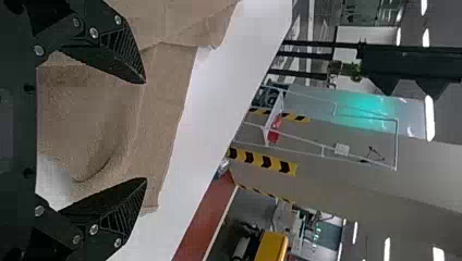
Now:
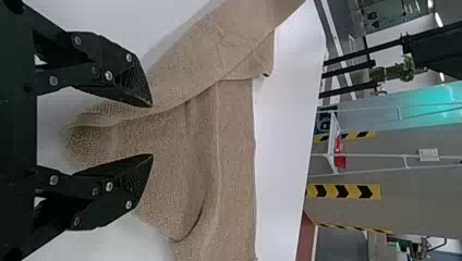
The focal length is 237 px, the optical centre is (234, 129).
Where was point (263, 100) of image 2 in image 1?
[204, 69]
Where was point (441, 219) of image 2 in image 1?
[332, 200]
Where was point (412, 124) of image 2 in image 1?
[341, 121]
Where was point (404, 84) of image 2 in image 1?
[352, 83]
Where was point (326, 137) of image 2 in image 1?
[268, 112]
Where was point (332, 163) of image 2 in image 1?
[266, 136]
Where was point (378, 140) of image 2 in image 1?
[310, 127]
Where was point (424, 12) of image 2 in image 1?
[391, 23]
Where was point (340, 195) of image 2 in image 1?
[264, 165]
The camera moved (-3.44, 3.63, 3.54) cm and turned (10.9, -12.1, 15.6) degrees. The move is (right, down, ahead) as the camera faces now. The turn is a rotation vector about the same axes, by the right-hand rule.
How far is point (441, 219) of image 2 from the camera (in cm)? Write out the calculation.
In image 1: (332, 200)
Lens distortion: small
Corrected for the turn = (332, 200) rotated by (-10.9, 12.1, -15.6) degrees = (434, 222)
Disparity in x = 434 - 441 = -7 px, too small to triangulate
Estimated depth: about 191.7 cm
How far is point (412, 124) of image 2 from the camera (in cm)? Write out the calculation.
In image 1: (341, 121)
Lens distortion: small
Corrected for the turn = (341, 121) rotated by (-10.9, 12.1, -15.6) degrees = (407, 128)
Disparity in x = 407 - 412 = -5 px, too small to triangulate
Estimated depth: about 218.4 cm
